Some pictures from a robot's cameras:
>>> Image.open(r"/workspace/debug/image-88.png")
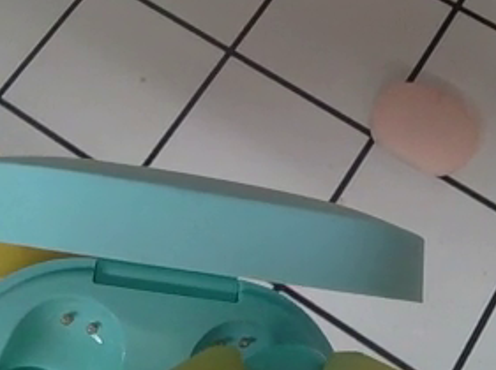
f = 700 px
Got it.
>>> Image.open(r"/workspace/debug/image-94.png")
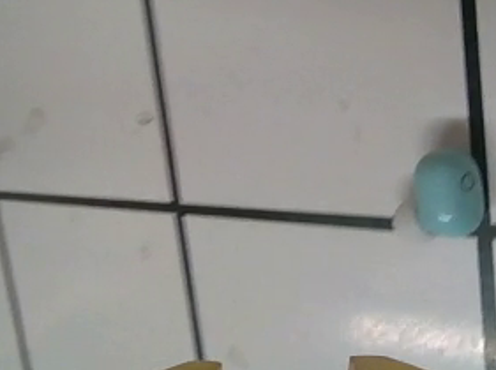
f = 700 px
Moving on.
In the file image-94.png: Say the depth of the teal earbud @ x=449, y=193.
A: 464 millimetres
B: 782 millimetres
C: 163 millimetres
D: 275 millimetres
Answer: C
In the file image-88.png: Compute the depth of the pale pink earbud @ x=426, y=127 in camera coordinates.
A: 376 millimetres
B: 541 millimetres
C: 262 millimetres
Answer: A
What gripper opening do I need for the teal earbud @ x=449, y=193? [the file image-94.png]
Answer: 17 millimetres.
